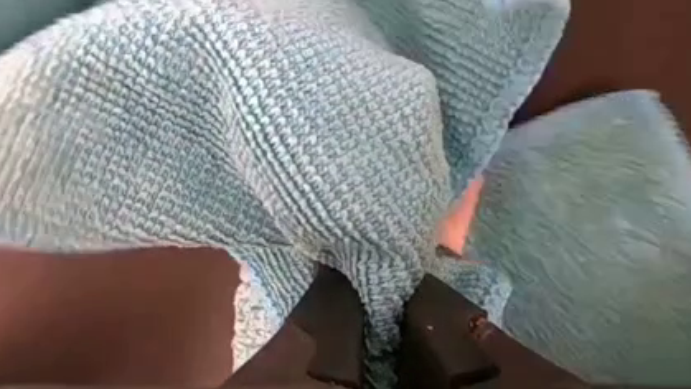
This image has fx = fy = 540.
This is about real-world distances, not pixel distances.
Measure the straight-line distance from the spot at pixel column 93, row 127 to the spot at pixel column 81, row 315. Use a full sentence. A straight line from the spot at pixel column 93, row 127 to the spot at pixel column 81, row 315 would be 9.2 centimetres long.
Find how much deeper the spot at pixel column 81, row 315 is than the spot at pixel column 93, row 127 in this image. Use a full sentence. The spot at pixel column 81, row 315 is farther from the camera than the spot at pixel column 93, row 127 by 6.7 centimetres.
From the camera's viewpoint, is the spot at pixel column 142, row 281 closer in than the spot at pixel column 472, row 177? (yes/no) No.
